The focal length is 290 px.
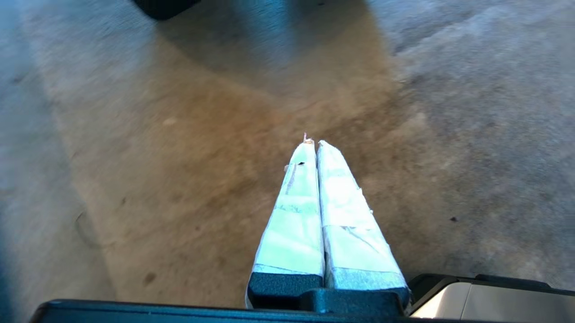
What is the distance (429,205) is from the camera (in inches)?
25.93

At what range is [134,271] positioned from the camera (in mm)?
607

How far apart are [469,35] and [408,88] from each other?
237 mm

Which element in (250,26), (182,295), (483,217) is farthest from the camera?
(250,26)

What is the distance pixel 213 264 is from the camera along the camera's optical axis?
0.62 m

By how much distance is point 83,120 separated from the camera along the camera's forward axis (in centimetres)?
67.1

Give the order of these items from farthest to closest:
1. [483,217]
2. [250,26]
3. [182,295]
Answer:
1. [250,26]
2. [483,217]
3. [182,295]

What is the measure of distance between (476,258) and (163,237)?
2.262ft

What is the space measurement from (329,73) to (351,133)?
16.2 cm

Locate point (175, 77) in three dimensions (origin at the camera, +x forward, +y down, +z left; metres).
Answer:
(0.702, -0.215, 0.266)

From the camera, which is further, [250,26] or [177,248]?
[250,26]

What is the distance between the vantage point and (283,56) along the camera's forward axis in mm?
724

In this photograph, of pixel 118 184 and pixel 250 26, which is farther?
pixel 250 26

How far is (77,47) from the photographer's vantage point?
70.6cm

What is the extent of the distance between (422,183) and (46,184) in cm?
84.3

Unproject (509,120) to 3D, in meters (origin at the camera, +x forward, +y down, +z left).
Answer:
(0.706, -0.115, -0.552)

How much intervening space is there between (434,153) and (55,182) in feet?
2.84

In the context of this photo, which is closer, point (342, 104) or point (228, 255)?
point (228, 255)

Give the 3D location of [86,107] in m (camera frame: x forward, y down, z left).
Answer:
(0.677, -0.138, 0.467)

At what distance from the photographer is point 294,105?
2.290 ft

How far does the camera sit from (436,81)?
28.44 inches

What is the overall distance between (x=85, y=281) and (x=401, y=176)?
0.72m

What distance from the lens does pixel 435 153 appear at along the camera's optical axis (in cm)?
68.4
